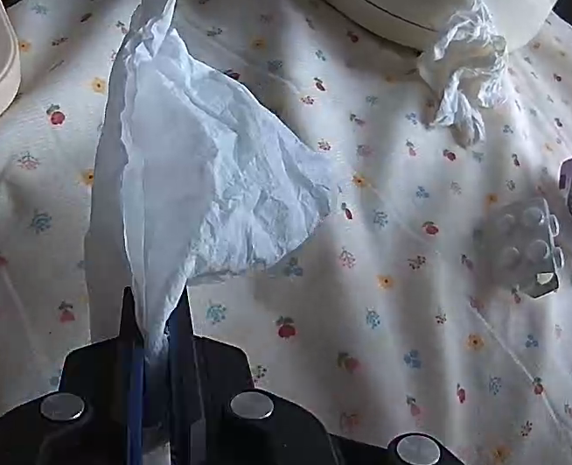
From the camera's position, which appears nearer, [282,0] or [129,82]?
[129,82]

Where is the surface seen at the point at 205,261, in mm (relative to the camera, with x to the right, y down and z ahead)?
(-17, 6, 117)

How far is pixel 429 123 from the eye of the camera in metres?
0.272

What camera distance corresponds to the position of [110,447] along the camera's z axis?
0.070 m

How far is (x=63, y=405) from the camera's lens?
0.073m

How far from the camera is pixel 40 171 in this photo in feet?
0.582

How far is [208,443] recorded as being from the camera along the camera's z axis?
0.074m

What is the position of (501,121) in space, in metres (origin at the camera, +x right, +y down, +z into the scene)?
(0.131, -0.060, 0.297)

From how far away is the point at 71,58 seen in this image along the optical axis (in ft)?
0.684

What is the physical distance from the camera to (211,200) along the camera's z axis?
4.48 inches

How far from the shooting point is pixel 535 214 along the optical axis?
0.235 metres

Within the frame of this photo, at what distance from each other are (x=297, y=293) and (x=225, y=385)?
10.6cm

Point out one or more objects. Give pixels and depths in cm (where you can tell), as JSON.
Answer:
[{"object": "white tissue", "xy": [192, 165], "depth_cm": 11.6}, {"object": "clear blister pack", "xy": [520, 247]}]

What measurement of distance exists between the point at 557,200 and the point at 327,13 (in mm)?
172

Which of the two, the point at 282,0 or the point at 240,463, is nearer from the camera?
the point at 240,463

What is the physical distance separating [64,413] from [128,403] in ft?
0.033

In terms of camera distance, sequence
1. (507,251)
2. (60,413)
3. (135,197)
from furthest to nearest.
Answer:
(507,251), (135,197), (60,413)

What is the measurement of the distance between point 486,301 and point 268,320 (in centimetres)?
10.4
